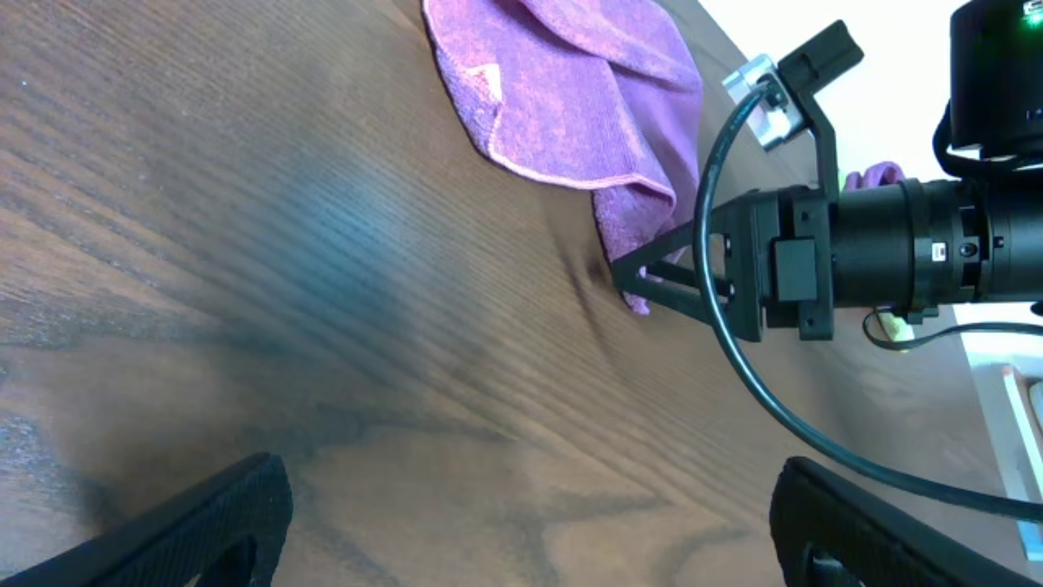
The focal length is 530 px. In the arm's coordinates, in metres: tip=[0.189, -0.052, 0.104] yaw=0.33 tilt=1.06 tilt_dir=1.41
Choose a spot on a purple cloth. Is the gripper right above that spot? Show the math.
Purple cloth: at (571, 74)
Where the gripper would land: (297, 502)
Gap right in the picture ≈ 0.120 m
Gap up in the picture ≈ 0.260 m
Picture right, in the arm's axes = (cos(yaw), sin(yaw)) = (cos(0.33), sin(0.33)) = (0.946, 0.324)
Picture up, in the arm's axes = (-sin(yaw), cos(yaw)) = (-0.324, 0.946)
Move = gap right · picture right + gap up · picture up = 0.120 · (0.946, 0.324) + 0.260 · (-0.324, 0.946) = (0.029, 0.285) m
Goal = tip + move = (0.189, -0.052) + (0.029, 0.285) = (0.218, 0.233) m
Distance to move = √(0.029² + 0.285²) = 0.286 m
Lined up (within 0.02 m)? 0.286 ≥ 0.02, so no
